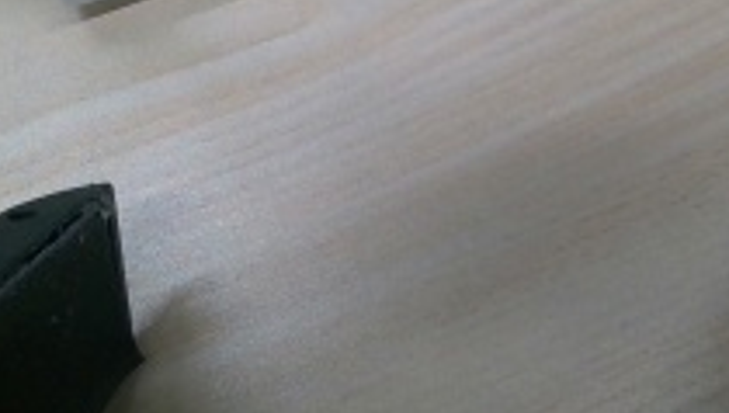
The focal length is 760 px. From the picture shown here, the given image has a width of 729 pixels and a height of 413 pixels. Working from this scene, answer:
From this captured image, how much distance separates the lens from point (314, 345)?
100mm

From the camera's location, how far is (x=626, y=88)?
11.2 cm

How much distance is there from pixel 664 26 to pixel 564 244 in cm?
4.2

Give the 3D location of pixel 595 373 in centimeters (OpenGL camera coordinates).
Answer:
(3.0, -2.1, -9.5)

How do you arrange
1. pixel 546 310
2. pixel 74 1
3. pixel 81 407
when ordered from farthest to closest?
1. pixel 74 1
2. pixel 546 310
3. pixel 81 407

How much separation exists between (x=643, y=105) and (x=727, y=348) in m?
0.037

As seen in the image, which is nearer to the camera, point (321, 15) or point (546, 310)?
point (546, 310)

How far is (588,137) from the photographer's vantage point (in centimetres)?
10.9

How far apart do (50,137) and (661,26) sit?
96 millimetres

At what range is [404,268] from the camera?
103mm

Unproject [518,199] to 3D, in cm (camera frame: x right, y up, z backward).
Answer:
(2.2, 0.1, -10.6)

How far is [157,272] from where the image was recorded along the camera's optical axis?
10.6cm

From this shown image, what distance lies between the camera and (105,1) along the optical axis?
0.125 m

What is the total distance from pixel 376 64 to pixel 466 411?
0.054 metres

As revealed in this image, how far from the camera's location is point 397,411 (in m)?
0.096

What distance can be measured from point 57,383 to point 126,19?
0.225 ft

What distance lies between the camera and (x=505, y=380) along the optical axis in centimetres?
9.6

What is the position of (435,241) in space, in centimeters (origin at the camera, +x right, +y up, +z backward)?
(1.0, -0.5, -10.4)

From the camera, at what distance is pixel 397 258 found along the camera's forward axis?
0.104 m

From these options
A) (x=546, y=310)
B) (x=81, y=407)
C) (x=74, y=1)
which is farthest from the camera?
(x=74, y=1)

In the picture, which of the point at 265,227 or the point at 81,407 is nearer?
the point at 81,407

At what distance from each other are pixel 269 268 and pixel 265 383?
0.015 m

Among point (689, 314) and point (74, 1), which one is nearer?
point (689, 314)
